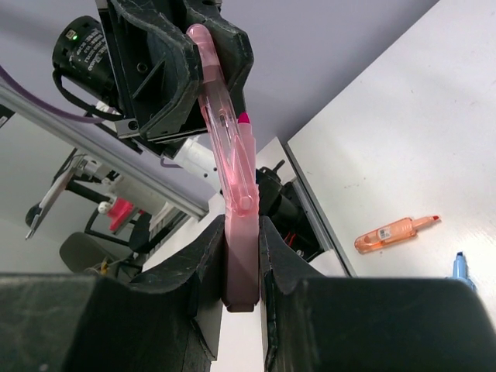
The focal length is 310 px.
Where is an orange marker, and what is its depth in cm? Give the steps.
Pixel: (404, 229)
Endpoints: (356, 247), (438, 216)
Span in the image = sqrt((438 - 356)^2 + (247 - 216)^2) = 88 px
True span: about 11.2 cm
Depth = focal length * true span / span in the image = 310 * 11.2 / 88 = 39.5 cm
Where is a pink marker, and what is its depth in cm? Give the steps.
Pixel: (233, 141)
Endpoints: (216, 53), (250, 311)
Span in the image = sqrt((250 - 216)^2 + (311 - 53)^2) = 260 px
True span: about 10.7 cm
Depth = focal length * true span / span in the image = 310 * 10.7 / 260 = 12.8 cm
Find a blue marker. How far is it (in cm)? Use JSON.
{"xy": [460, 263], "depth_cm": 32.4}
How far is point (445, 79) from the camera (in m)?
0.492
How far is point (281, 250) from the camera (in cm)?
9.7
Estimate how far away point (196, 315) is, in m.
0.070
